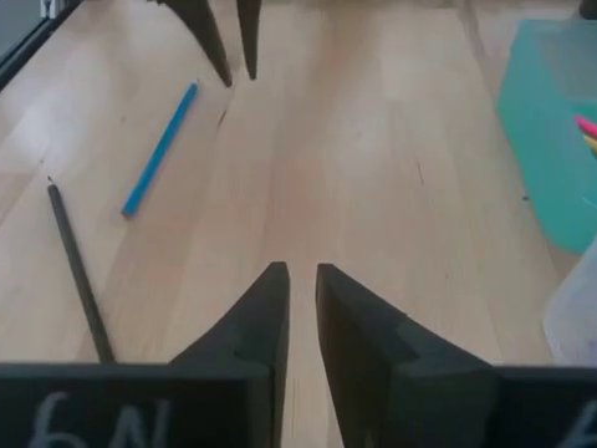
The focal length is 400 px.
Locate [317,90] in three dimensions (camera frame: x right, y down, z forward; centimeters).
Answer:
(1.7, -12.5, 38.2)

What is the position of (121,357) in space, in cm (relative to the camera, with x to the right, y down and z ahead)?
(-9.9, 7.5, 21.9)

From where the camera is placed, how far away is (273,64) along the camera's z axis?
0.411m

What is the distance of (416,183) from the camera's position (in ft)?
1.023

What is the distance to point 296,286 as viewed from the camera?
0.830ft

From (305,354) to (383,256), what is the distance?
3.32 inches

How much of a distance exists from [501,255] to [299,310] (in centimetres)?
13.8

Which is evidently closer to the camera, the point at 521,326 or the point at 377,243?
the point at 521,326

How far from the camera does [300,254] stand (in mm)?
269

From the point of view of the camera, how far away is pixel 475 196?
0.305 meters

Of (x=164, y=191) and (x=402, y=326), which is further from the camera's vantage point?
(x=164, y=191)

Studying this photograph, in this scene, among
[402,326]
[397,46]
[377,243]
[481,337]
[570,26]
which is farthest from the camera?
[397,46]

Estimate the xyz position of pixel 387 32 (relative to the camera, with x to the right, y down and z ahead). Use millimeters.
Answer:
(96, -209, 452)

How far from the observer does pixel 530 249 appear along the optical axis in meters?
0.277

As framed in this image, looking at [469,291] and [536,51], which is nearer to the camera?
[469,291]

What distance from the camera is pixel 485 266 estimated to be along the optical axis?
268 mm

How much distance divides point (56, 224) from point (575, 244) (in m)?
0.346

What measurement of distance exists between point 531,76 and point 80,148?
35.3cm

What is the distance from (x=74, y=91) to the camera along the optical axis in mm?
377

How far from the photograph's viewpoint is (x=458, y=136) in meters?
0.346

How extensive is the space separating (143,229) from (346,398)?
0.742 feet

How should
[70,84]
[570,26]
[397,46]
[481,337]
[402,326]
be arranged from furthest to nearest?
[397,46] → [70,84] → [570,26] → [481,337] → [402,326]

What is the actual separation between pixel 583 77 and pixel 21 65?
1.782ft
